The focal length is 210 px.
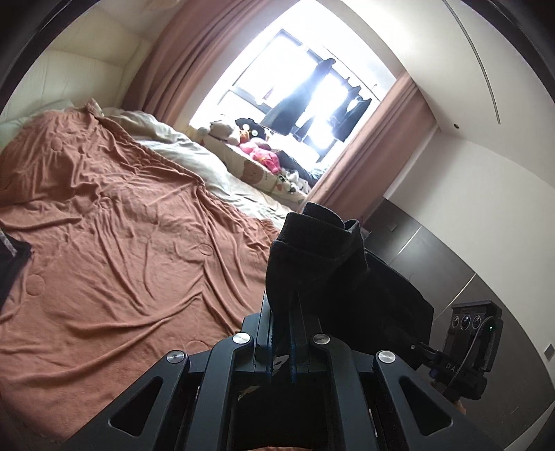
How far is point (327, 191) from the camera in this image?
71.84 inches

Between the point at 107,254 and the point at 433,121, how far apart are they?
2.84 metres

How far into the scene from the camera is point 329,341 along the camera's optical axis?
2.96 inches

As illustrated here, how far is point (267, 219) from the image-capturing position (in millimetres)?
1192

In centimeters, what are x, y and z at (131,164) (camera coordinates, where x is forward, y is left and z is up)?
(70.5, 62.7, 32.7)

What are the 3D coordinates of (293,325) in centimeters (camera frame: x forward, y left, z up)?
(8.7, -0.6, -3.6)

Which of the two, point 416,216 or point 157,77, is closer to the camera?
point 157,77

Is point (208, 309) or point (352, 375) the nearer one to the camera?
point (352, 375)

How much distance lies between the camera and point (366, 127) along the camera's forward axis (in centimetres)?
162.5

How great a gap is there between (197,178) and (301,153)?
1.69 m

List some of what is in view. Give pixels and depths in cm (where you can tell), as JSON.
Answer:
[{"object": "cream quilt", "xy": [194, 156], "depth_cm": 104.0}, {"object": "dark cloth", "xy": [10, 263]}, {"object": "black garment", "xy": [332, 263]}]

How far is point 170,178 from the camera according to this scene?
0.85 metres

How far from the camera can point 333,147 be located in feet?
8.19

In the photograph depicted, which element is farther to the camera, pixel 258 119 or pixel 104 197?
pixel 258 119

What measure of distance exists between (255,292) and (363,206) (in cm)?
172.6

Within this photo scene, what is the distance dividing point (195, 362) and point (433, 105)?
2558 millimetres

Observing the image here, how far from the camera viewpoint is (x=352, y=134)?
1.81 m

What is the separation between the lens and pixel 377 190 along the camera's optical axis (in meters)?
2.01
